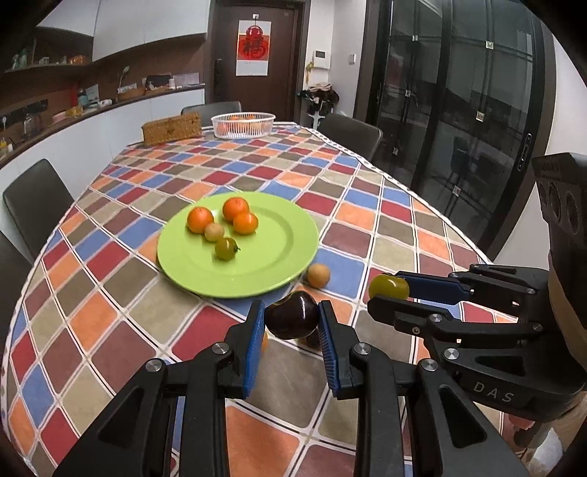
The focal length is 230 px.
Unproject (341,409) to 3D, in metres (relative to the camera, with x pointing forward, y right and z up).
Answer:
(0.150, 0.042, -0.133)

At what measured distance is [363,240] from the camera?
0.32 metres

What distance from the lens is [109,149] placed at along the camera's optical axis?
4.117ft

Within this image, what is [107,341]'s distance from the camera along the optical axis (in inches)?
6.50

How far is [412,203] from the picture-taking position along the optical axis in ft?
1.45

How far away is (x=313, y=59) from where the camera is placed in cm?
163.3

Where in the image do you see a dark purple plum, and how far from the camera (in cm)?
[291,320], 11.1 cm

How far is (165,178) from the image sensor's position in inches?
17.99

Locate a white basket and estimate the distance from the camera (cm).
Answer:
(243, 124), 72.2 cm

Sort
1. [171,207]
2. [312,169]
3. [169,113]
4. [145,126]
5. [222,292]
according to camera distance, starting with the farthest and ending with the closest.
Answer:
[169,113], [145,126], [312,169], [171,207], [222,292]

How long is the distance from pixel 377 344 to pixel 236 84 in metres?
2.40

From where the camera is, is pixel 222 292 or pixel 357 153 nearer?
pixel 222 292

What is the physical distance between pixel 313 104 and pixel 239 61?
2.870 ft

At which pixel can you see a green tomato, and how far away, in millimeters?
(225, 248), 254 millimeters

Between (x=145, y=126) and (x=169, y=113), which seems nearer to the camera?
(x=145, y=126)

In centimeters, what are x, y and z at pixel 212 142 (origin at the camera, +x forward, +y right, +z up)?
(69.3, -27.5, 37.2)

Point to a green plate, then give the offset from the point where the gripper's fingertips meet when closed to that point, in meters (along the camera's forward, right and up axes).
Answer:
(293, 239), offset (0.165, 0.004, 0.048)

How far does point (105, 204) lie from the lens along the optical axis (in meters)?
0.37

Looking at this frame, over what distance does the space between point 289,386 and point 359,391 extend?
0.12 m

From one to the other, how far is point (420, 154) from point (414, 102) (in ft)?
1.34

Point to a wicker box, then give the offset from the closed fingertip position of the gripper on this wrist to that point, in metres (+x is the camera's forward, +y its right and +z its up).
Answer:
[172, 128], offset (0.568, -0.462, 0.505)

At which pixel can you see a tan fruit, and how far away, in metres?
(318, 275), 0.239 metres

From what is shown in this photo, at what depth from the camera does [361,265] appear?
0.28 metres
